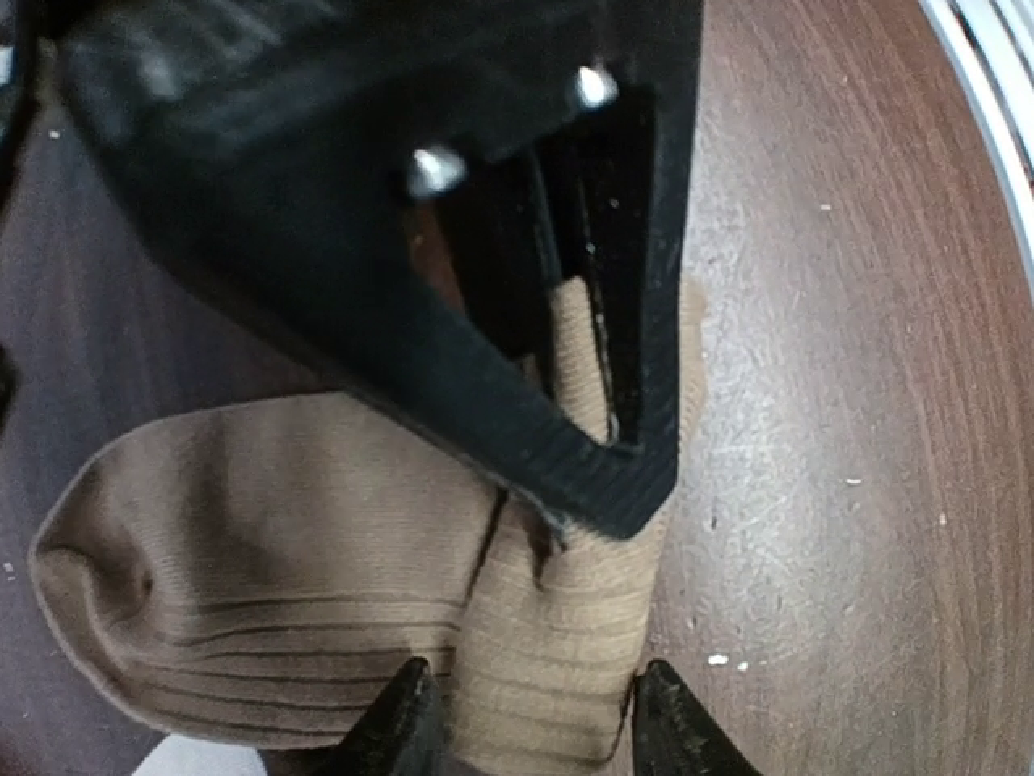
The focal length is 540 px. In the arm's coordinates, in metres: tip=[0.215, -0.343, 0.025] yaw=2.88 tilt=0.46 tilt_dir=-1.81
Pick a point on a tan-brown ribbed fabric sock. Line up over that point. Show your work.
Tan-brown ribbed fabric sock: pixel (246, 565)
Going straight down, the gripper lands at: (537, 686)
Offset right in the image ≈ -0.063 m
Offset up in the image ≈ 0.018 m
Image right, in the arm's axes = (cos(yaw), sin(yaw)) = (cos(2.88), sin(2.88)) = (-0.966, 0.259)
Image up, in the arm's axes = (-sin(yaw), cos(yaw)) = (-0.259, -0.966)
Move = offset right × image right + offset up × image up = -0.063 × (-0.966, 0.259) + 0.018 × (-0.259, -0.966) = (0.056, -0.034) m
Goal = tip + move = (0.215, -0.343) + (0.056, -0.034) = (0.271, -0.377) m
Length of the move = √(0.056² + (-0.034)²) = 0.066 m
Lined up already (within 0.02 m)? 0.066 ≥ 0.02, so no
